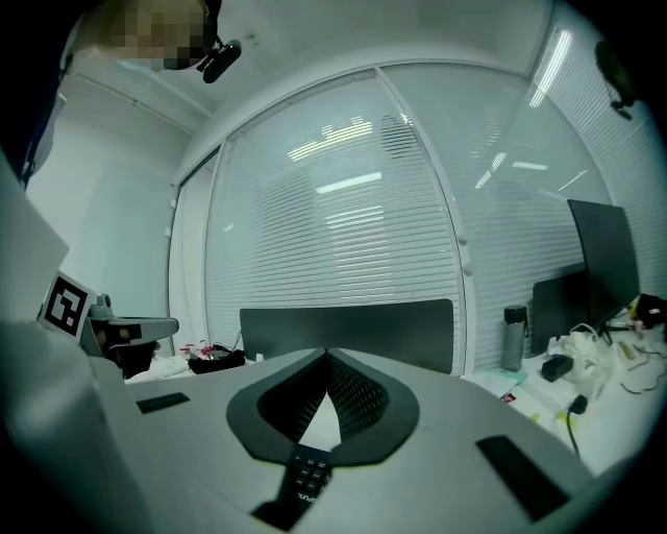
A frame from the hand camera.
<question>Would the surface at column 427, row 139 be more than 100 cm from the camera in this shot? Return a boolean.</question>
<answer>false</answer>
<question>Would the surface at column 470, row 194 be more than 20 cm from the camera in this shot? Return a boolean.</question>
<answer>true</answer>
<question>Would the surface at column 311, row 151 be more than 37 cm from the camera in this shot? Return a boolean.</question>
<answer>true</answer>
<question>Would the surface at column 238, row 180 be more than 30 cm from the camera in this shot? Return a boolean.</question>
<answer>true</answer>
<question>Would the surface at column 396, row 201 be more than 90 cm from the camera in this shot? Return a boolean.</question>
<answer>false</answer>
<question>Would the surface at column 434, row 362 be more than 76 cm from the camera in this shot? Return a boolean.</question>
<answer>false</answer>
